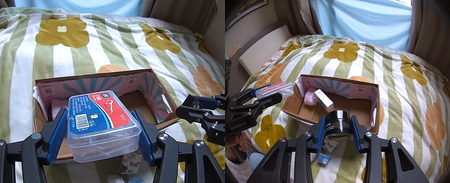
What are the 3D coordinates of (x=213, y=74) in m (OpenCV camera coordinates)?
(0.663, -0.087, 0.665)

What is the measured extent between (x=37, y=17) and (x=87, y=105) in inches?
27.29

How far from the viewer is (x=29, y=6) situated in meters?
0.71

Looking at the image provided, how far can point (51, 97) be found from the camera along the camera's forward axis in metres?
0.31

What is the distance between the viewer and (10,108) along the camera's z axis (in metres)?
0.28

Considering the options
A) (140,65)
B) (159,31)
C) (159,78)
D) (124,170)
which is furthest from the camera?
(159,31)

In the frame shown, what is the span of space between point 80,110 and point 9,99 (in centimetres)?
30.8

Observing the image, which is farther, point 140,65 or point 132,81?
point 140,65

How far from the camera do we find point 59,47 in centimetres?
46.3

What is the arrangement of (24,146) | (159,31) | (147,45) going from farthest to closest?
(159,31)
(147,45)
(24,146)

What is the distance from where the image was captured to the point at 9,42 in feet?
1.20

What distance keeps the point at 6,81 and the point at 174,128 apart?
0.54 metres

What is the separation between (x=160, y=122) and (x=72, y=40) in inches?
18.30

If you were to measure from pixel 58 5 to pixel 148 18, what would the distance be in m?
0.72

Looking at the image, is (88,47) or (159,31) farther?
(159,31)

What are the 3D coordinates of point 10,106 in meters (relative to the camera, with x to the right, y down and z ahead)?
(-0.274, 0.049, 0.278)

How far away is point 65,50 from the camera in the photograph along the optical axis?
46.1cm

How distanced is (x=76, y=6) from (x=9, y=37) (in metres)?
0.66

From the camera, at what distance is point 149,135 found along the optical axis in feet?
0.28

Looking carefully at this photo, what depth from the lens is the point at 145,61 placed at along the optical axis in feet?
1.91

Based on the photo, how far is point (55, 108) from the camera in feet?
0.97

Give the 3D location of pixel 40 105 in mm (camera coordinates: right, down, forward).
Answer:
(-152, 33, 250)

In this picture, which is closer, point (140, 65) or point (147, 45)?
point (140, 65)
